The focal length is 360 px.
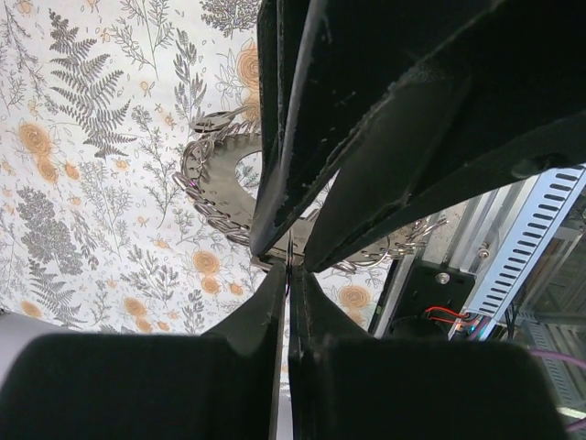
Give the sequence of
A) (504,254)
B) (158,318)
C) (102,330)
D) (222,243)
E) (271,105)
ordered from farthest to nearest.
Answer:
(102,330), (158,318), (222,243), (504,254), (271,105)

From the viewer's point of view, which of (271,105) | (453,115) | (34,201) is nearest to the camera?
(453,115)

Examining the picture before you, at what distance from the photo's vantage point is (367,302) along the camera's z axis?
453mm

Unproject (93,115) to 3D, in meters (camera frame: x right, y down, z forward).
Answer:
(-0.232, -0.126, 0.407)

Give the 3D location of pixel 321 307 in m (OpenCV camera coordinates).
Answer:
(0.007, 0.022, 0.094)

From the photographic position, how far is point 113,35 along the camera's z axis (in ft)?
1.163

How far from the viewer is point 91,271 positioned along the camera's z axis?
0.550 m

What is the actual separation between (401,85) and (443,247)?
1.203 feet

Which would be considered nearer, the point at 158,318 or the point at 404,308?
the point at 404,308

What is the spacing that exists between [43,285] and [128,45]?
45.4 cm

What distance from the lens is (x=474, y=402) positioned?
0.097ft

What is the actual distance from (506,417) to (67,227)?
595mm

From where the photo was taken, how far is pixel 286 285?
0.116 meters

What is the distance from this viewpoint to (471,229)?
37.1 cm

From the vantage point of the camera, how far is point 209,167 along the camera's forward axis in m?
0.183

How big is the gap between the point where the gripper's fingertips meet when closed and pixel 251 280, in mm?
341

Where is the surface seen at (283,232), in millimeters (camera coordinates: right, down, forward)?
(-4, 2, 106)

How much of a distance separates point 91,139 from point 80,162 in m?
0.042

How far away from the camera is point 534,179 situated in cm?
33.0

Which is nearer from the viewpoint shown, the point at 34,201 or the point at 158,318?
the point at 34,201

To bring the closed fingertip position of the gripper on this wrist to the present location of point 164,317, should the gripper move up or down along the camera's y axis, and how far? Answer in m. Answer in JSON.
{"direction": "down", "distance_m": 0.129}

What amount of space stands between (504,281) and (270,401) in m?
0.412

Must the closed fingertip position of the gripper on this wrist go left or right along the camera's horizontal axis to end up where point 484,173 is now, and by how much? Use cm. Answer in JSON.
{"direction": "right", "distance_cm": 4.2}

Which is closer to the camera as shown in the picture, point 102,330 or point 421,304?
point 421,304

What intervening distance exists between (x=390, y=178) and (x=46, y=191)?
1.774ft

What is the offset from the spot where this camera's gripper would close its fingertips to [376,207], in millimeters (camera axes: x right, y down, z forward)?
(25, -23, -57)

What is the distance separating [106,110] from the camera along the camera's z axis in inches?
15.74
